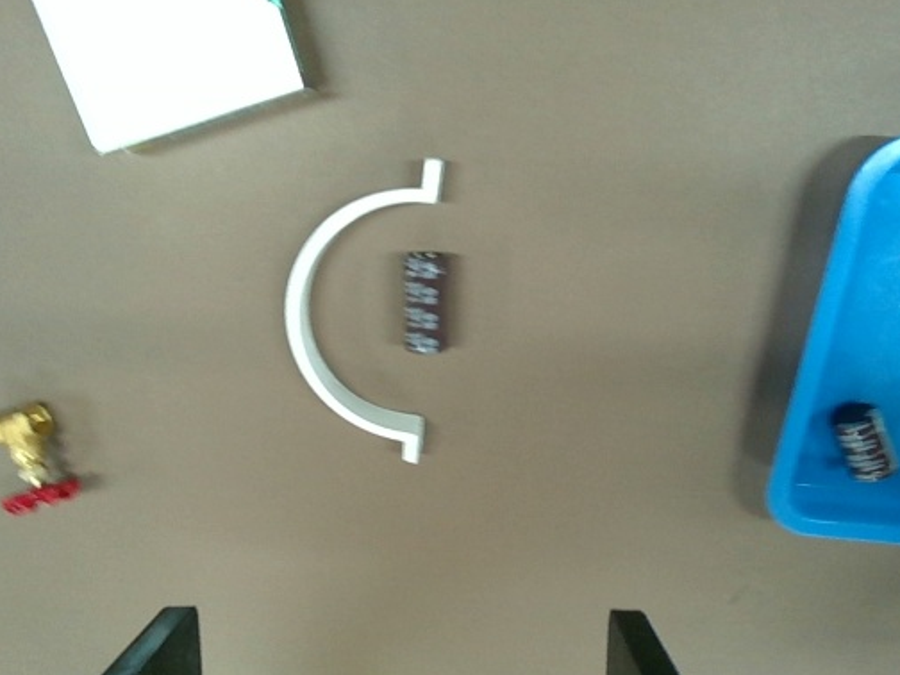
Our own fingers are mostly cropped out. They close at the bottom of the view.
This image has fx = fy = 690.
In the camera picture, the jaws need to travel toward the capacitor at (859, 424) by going up.
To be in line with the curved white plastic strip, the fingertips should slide 2.0 cm left.
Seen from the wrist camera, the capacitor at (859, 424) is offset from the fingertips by 27.6 cm right.
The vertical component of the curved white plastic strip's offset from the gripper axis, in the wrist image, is 0.7 cm up.
